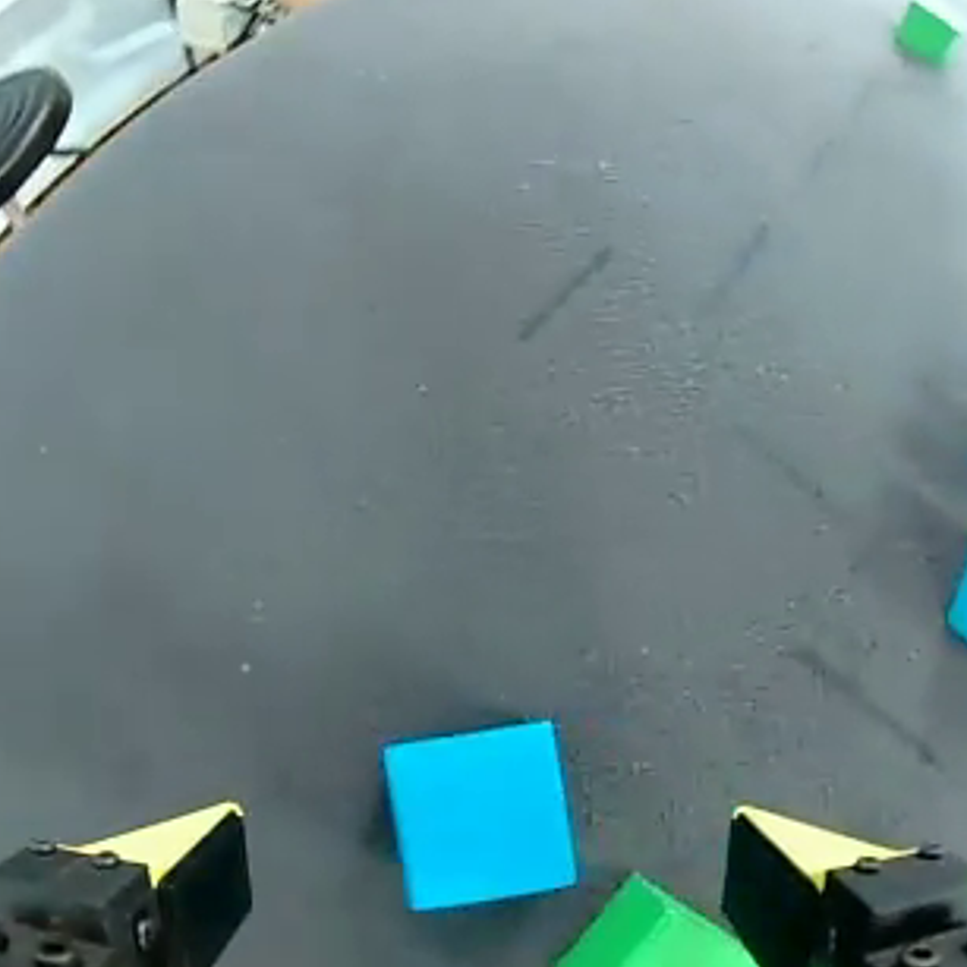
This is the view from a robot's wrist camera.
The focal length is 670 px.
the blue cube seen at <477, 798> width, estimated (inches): 1.2
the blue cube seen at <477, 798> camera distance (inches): 4.4
